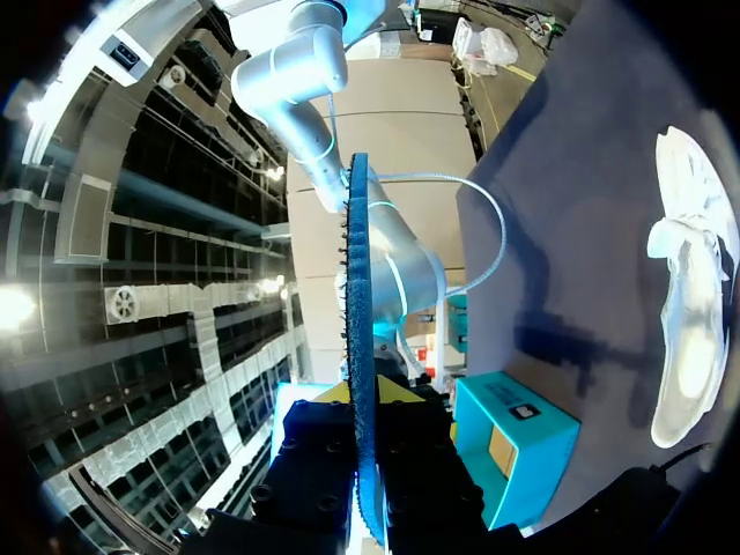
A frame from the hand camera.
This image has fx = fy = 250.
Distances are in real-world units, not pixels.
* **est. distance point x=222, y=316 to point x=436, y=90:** 5.91 m.
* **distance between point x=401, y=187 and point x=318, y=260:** 1.01 m.
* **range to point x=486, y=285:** 0.72 m.
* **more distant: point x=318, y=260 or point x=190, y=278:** Point x=190, y=278.
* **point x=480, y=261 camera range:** 0.76 m.
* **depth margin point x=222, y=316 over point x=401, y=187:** 2.98 m.
